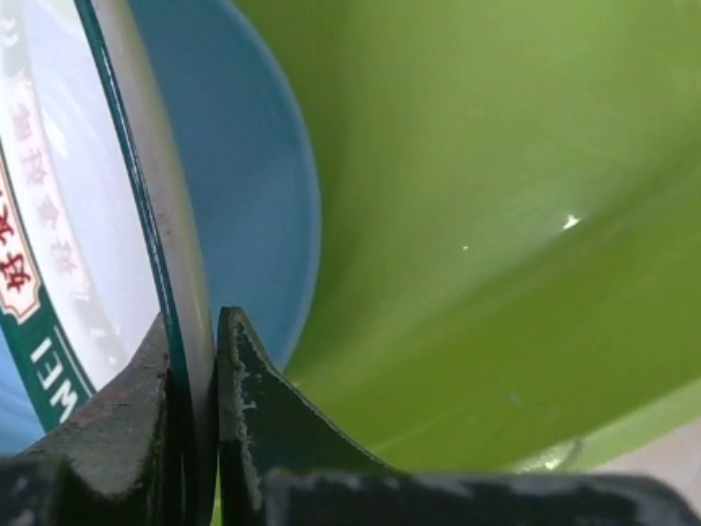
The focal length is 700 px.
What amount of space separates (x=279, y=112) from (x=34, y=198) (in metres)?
0.086

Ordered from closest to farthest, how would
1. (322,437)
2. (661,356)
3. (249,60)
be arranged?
1. (322,437)
2. (661,356)
3. (249,60)

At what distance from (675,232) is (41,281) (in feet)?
0.661

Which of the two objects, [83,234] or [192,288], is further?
[83,234]

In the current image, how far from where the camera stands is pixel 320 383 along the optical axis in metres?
0.260

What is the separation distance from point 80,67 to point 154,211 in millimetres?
99

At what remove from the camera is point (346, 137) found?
24.6cm

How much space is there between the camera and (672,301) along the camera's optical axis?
20.3 cm

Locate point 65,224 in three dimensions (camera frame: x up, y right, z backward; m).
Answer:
(0.012, -0.089, -0.208)

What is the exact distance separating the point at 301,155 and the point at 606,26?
0.104m

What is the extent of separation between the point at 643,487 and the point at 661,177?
0.214 m

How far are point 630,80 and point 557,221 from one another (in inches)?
1.92

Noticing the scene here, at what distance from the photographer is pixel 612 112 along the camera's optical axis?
0.774ft

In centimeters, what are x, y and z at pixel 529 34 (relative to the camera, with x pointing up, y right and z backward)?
(7.3, 5.6, -23.5)

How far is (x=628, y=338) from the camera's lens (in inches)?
7.92

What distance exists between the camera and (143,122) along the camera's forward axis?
91 mm

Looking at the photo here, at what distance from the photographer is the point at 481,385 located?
227mm

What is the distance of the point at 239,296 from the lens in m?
0.229

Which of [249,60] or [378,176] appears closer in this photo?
[249,60]

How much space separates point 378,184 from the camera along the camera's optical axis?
247 mm

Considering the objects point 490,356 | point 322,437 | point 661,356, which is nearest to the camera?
point 322,437

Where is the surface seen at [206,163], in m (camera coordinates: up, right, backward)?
(0.033, -0.048, -0.228)

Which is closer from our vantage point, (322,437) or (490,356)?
(322,437)
